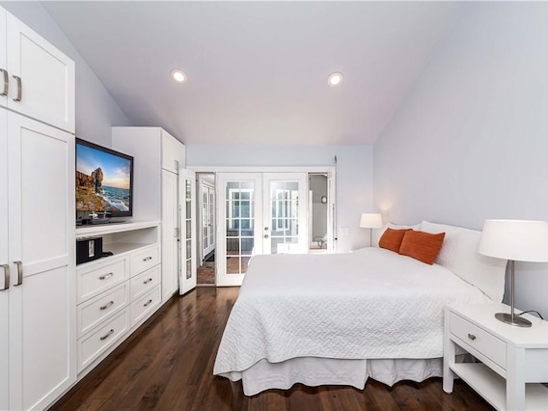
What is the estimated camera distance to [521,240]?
1.36 m

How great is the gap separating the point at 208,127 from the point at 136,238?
1810 mm

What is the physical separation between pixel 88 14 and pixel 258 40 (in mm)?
1544

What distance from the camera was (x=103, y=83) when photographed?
286 cm

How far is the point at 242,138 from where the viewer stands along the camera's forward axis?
3832 millimetres

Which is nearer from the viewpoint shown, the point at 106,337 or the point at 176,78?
the point at 106,337

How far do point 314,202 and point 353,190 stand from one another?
0.68 metres

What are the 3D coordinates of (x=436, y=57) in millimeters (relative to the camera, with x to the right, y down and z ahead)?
(1726, -1576, 2658)

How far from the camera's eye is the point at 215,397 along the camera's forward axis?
162cm

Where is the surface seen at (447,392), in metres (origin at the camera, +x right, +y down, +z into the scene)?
(1.15, 1.24, 1.67)

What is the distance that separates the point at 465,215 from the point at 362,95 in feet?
5.94

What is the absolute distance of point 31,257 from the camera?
4.47ft

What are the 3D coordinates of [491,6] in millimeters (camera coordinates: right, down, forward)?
(1782, -1636, 2060)

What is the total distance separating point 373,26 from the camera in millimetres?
2368

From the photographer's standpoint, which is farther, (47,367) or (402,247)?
(402,247)

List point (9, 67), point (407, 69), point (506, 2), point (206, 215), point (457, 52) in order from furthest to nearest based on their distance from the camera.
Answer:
point (206, 215)
point (407, 69)
point (457, 52)
point (506, 2)
point (9, 67)

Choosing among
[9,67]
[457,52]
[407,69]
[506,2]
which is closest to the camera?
[9,67]

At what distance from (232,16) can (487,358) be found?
10.3ft

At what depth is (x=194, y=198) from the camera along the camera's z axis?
3.89 metres

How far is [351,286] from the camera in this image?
1823mm

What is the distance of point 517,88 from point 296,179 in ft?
8.70

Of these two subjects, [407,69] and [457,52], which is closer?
[457,52]

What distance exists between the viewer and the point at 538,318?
151cm
